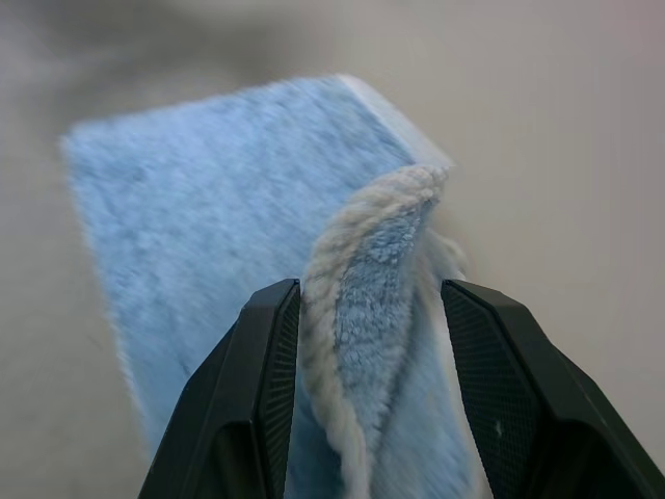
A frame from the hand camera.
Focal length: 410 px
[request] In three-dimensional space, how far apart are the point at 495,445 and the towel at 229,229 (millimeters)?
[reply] approx. 95 mm
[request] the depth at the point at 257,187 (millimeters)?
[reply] approx. 141 mm
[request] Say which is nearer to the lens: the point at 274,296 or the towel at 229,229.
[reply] the point at 274,296
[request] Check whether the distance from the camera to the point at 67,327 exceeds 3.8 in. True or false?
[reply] true
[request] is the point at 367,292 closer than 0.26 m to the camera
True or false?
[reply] true
